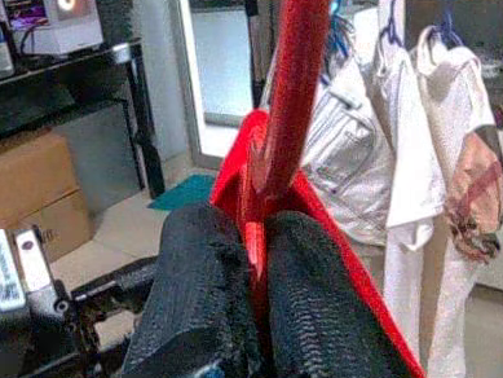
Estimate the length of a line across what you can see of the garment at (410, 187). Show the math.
Physical size: about 41.2 cm
Edge pixels: (401, 48), (419, 322)
Size in pixels = sqrt((419 - 401)^2 + (322 - 48)^2) = 275 px
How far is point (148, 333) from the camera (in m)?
0.07
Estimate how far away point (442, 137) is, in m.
0.69
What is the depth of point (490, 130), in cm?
62.9
